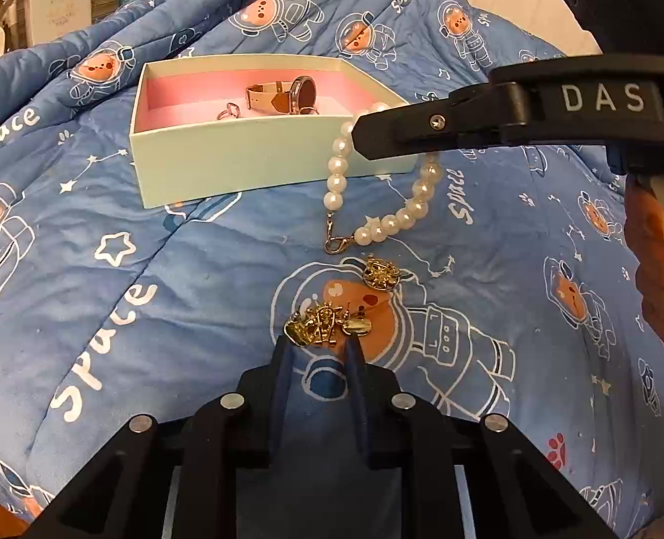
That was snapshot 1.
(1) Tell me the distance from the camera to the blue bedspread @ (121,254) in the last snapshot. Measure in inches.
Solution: It's about 5.0 inches away.
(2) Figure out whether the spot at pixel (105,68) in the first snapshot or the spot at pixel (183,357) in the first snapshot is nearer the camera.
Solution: Pretty sure it's the spot at pixel (183,357) in the first snapshot.
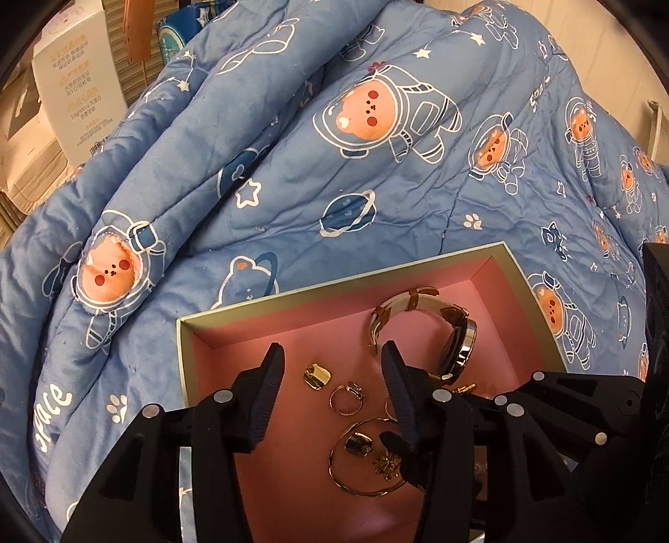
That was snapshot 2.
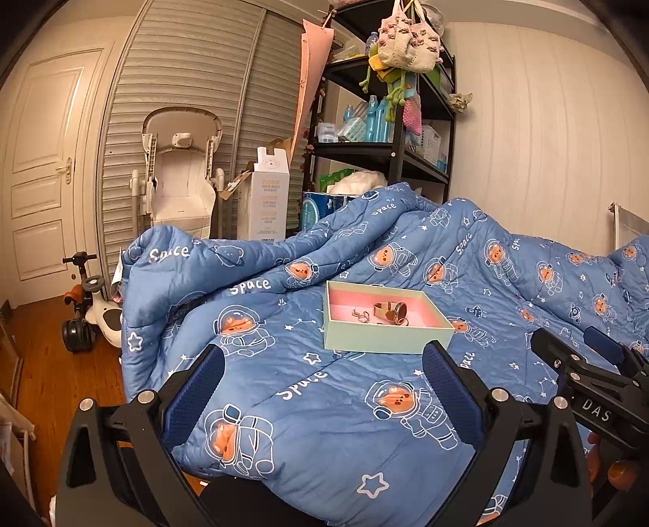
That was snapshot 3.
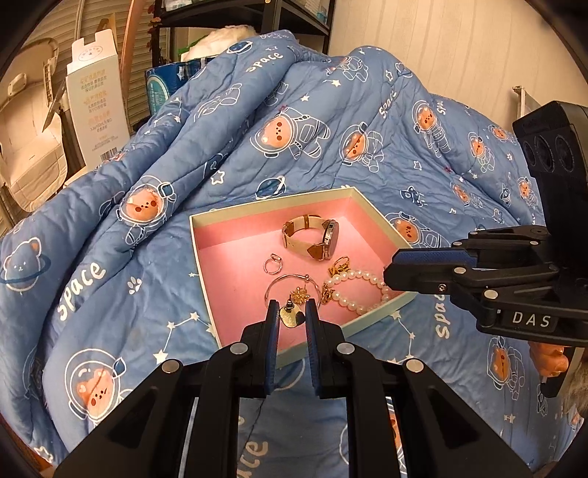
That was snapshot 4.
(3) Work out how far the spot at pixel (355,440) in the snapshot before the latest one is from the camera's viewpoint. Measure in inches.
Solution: Depth: 7.6 inches.
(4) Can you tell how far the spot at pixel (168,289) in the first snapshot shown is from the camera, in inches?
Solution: Close to 4.9 inches.
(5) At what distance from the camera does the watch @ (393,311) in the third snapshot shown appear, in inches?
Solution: 16.6 inches.
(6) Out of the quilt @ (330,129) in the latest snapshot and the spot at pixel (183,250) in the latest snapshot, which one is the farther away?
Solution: The farther one is the quilt @ (330,129) in the latest snapshot.
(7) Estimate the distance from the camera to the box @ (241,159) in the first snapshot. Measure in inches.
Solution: 6.1 inches, roughly.
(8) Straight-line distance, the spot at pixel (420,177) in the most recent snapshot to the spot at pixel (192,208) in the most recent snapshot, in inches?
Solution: The distance is about 16.5 inches.
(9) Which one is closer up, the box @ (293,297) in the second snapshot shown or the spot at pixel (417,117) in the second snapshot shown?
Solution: The nearer one is the box @ (293,297) in the second snapshot shown.
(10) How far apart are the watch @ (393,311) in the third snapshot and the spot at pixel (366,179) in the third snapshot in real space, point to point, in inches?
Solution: Approximately 26.8 inches.
